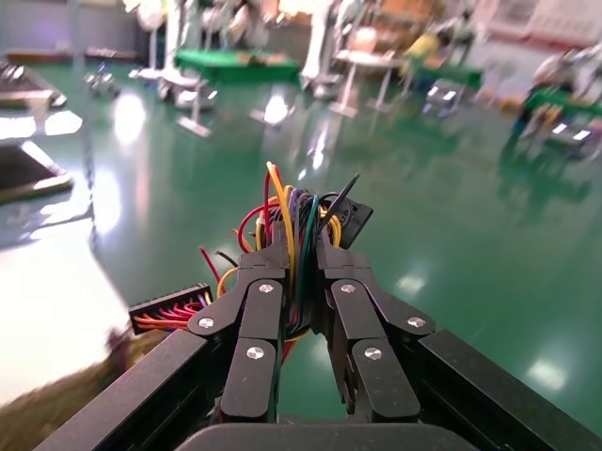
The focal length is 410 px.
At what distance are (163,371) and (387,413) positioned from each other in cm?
4.5

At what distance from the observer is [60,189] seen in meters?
1.562

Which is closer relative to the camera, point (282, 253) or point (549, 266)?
point (282, 253)

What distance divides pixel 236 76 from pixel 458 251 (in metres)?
2.279

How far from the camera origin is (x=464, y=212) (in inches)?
117.96

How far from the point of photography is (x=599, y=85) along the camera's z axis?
446.9 cm

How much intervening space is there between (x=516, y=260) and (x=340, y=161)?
1.558 meters

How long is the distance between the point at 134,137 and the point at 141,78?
6.113ft

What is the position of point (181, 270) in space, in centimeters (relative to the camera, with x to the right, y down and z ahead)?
(-57.7, 21.4, 193.1)

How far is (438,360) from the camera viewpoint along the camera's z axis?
0.090 m

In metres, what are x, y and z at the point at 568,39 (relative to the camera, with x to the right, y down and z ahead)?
(2.815, -1.962, 4.523)

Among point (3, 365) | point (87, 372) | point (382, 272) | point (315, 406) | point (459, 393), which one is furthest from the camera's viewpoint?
point (382, 272)

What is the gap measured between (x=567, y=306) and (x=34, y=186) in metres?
2.565

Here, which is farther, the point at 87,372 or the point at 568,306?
the point at 568,306

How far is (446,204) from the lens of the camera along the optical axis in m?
3.044

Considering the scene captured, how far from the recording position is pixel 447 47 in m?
4.981

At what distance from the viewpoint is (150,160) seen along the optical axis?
2876 millimetres

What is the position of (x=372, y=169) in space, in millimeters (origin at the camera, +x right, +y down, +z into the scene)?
(581, -457, 3410)

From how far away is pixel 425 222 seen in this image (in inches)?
108.00

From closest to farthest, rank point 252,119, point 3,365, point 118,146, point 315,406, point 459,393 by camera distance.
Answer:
point 459,393 → point 3,365 → point 315,406 → point 118,146 → point 252,119

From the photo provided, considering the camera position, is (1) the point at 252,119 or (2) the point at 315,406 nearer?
(2) the point at 315,406

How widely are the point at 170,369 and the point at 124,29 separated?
18.930 feet

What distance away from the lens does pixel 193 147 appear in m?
3.229
